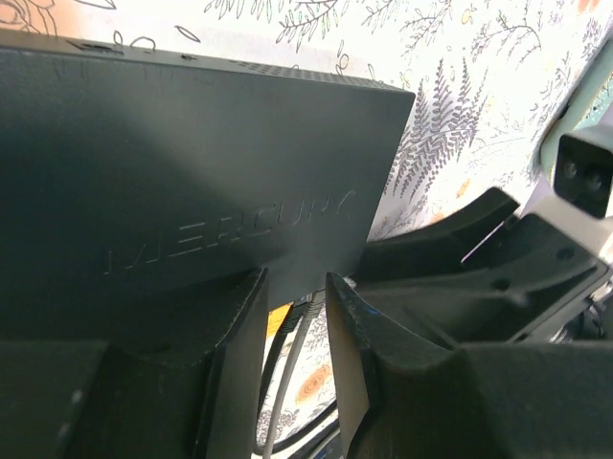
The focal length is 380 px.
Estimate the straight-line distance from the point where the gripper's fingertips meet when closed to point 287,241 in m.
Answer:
0.015

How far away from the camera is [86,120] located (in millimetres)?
79

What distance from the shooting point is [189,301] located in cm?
12.9

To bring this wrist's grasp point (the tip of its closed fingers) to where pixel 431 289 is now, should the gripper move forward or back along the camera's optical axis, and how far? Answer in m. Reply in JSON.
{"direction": "forward", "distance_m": 0.037}

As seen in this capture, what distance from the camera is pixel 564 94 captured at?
45.3 centimetres

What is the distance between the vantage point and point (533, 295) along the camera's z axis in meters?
0.185

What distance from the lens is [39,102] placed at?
7.2 centimetres

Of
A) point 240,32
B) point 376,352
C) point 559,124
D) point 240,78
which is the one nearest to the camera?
point 376,352

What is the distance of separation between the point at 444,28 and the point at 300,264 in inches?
6.07

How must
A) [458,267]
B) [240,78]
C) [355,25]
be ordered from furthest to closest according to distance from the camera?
[458,267], [355,25], [240,78]

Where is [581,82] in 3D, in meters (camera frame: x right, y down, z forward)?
(0.366, -0.194, 0.479)

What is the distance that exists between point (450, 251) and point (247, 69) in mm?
175

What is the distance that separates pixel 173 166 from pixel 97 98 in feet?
0.083

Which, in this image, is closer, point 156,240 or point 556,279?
point 156,240

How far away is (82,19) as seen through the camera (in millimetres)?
92

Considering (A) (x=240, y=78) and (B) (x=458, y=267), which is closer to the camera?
(A) (x=240, y=78)

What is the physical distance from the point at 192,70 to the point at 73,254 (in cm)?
5.4

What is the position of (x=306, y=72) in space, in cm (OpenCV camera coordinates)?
(0.3, -5.9, 13.6)

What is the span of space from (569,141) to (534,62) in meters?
0.164

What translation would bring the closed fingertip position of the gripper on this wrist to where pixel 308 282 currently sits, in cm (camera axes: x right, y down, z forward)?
(0.6, 0.6, 2.9)

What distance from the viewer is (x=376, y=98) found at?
0.148m

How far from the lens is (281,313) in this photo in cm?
19.7

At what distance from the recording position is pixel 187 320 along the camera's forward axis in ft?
0.435

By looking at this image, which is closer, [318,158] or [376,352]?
[376,352]

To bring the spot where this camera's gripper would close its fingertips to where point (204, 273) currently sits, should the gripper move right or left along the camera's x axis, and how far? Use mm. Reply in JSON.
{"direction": "left", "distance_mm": 31}

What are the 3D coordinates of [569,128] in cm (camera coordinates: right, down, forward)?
(34.7, -13.4, 47.5)

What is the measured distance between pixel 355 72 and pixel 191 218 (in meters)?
0.107
